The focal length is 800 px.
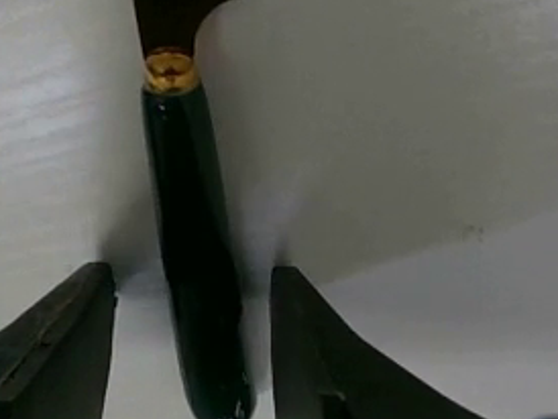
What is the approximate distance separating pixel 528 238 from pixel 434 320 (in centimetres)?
2.5

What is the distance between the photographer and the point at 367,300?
153 millimetres

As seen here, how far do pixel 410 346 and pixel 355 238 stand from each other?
0.031m

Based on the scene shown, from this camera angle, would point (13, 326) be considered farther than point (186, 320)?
No

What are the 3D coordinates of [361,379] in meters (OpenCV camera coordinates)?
(0.009, 0.019, 0.092)

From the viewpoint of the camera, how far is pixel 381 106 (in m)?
0.126

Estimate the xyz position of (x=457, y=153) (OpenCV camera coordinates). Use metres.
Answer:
(0.029, -0.009, 0.132)

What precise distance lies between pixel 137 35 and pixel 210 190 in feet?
0.091

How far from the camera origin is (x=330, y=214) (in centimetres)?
14.0

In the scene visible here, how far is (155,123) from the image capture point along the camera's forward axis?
121mm

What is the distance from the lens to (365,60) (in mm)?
121

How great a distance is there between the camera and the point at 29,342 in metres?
0.101

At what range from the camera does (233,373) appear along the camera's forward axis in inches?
6.12

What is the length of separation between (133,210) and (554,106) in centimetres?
7.1

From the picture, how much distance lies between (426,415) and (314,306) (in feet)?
0.133

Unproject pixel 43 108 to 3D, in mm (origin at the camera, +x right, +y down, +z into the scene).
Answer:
(-38, -16, 126)

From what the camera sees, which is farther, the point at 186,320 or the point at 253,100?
the point at 186,320

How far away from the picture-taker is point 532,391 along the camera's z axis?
0.170 m

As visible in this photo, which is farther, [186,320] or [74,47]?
[186,320]

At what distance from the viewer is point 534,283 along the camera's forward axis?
150mm

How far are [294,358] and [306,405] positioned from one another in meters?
0.015
